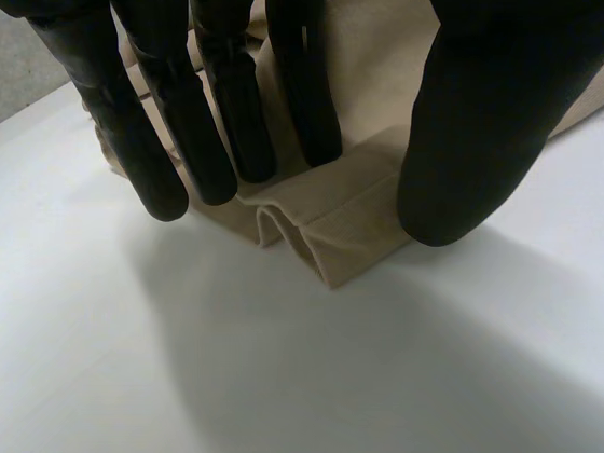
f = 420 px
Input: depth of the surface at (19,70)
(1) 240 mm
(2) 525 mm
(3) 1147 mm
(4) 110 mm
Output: 2
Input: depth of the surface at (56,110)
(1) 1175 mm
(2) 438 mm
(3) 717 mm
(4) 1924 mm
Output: 2
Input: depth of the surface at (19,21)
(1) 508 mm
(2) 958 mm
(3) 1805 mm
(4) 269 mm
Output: 1
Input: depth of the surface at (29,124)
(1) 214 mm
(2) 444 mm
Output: 2
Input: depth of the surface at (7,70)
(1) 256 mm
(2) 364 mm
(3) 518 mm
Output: 3
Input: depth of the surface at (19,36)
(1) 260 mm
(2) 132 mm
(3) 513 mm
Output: 3
